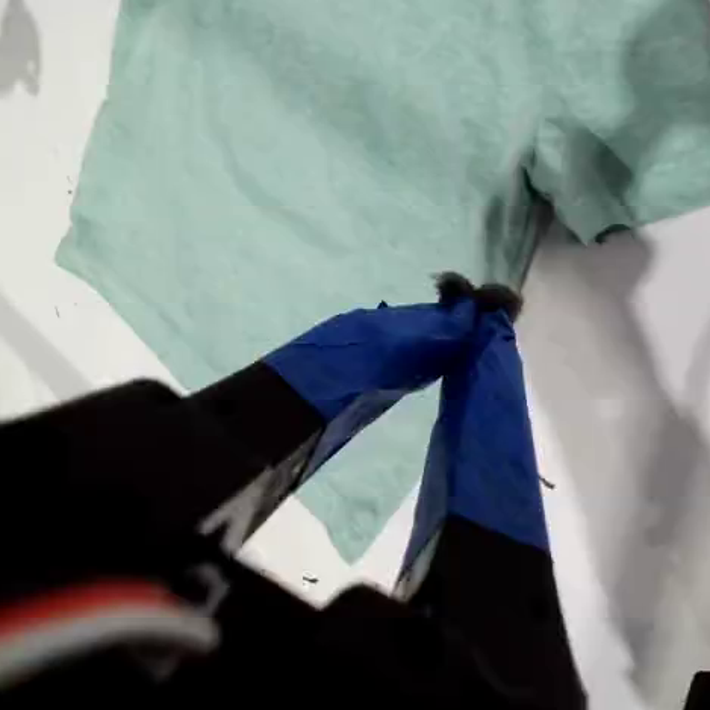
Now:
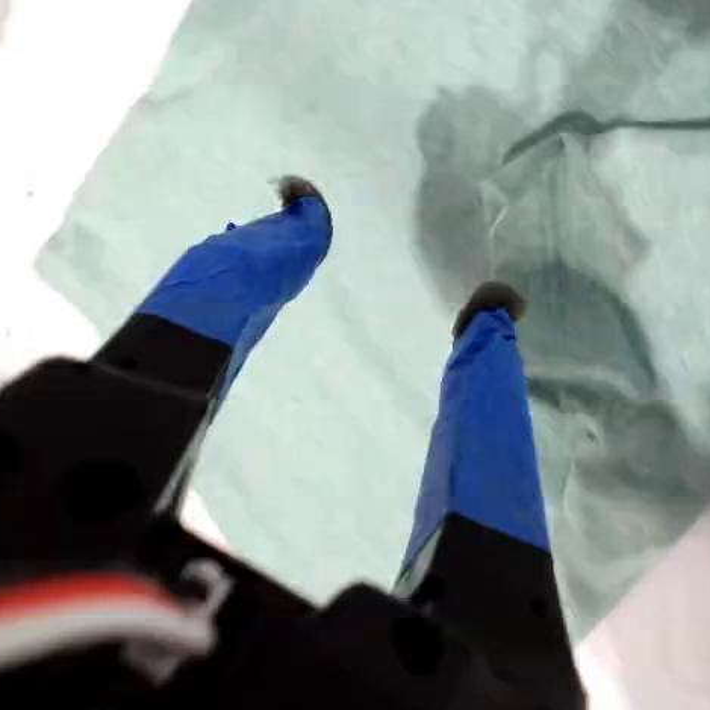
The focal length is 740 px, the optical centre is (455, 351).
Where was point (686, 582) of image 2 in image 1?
[551, 332]
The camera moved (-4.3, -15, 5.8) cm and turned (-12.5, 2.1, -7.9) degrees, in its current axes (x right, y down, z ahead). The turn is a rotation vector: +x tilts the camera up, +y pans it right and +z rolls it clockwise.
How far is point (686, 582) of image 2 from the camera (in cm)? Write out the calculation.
Match in image 1: (551, 332)
Lens distortion: small
Corrected for the turn = (551, 332) rotated by (12.5, -2.1, 7.9) degrees = (539, 180)
Parallax in y = 180 - 582 = -402 px
Pixels from centre = 180 - 351 = -171 px
Depth = (focal length * move down - pixels from centre * move ahead) / parallax = (740 * (-15) - (-171) * 5.8) / (-402) = (-11100 - (-991.8)) / (-402) = -10108.2 / (-402) = 25.1 cm
